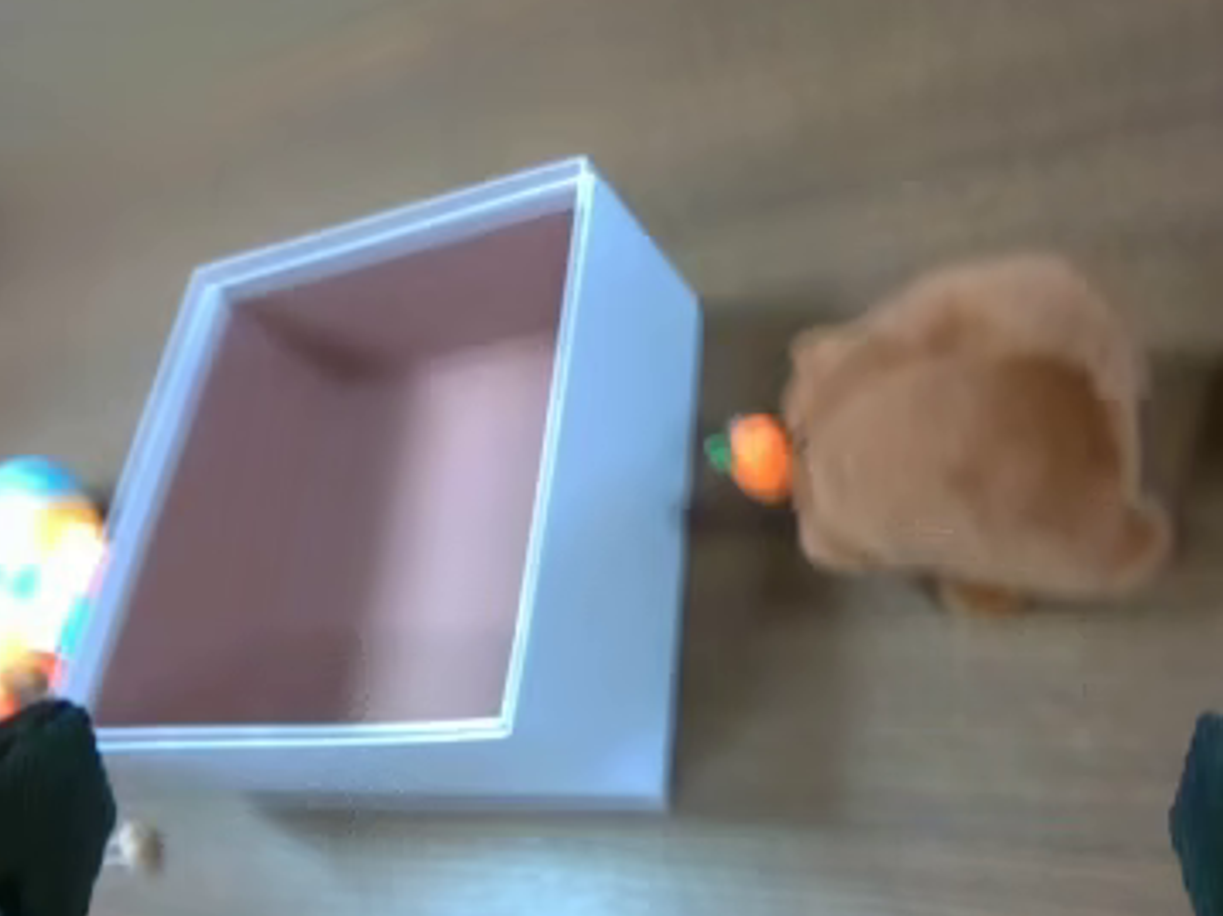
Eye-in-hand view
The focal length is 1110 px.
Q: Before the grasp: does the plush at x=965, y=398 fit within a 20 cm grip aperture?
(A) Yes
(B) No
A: A
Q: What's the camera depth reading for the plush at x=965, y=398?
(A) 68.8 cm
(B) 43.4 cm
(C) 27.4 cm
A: C
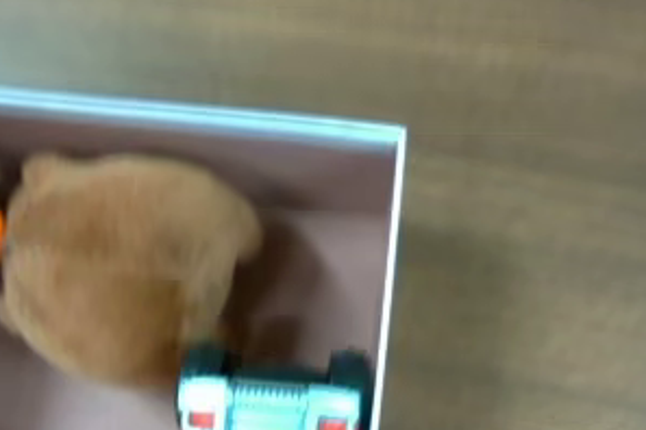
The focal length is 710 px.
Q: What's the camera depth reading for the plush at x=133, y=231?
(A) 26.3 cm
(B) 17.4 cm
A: A
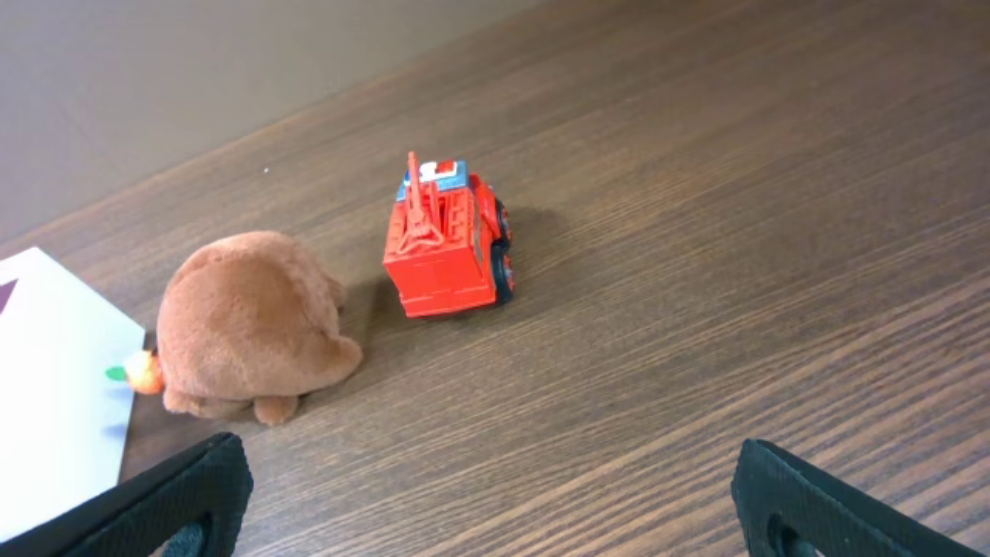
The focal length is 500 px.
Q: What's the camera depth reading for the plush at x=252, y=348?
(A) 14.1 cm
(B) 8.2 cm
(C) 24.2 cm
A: C
